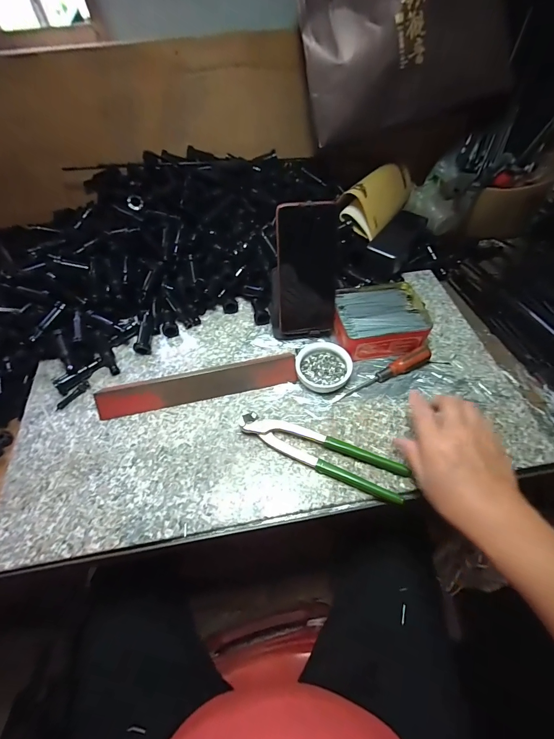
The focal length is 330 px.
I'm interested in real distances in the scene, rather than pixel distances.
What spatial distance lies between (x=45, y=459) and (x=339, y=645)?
434 millimetres

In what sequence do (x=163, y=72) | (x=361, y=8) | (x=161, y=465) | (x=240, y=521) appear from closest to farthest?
(x=240, y=521), (x=161, y=465), (x=361, y=8), (x=163, y=72)

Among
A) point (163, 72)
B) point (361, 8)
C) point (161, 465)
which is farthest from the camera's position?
point (163, 72)

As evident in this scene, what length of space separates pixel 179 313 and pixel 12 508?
319 mm

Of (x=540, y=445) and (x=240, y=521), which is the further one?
(x=540, y=445)

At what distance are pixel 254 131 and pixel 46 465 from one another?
0.615 metres

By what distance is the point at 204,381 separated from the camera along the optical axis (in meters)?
0.442

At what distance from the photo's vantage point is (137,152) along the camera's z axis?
60.8 centimetres

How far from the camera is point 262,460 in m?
0.395

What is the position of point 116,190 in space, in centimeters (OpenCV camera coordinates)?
(-27.9, -31.1, 58.1)

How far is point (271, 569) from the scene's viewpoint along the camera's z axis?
90.5cm

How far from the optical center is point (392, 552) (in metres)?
0.461

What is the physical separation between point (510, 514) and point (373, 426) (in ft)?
0.548

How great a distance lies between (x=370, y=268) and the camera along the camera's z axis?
54.7cm

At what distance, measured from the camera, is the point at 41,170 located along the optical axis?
75.3 cm

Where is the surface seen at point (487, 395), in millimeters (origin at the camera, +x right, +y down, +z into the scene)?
(277, 34, 439)

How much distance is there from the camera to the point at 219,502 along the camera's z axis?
0.368 metres

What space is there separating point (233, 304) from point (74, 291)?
0.772 feet

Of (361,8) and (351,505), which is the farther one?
(361,8)

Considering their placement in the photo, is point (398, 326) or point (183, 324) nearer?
point (398, 326)

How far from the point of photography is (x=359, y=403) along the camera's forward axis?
1.432ft

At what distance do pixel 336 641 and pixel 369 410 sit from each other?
30.3 centimetres

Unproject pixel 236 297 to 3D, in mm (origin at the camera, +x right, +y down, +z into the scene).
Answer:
(-68, -120, 555)
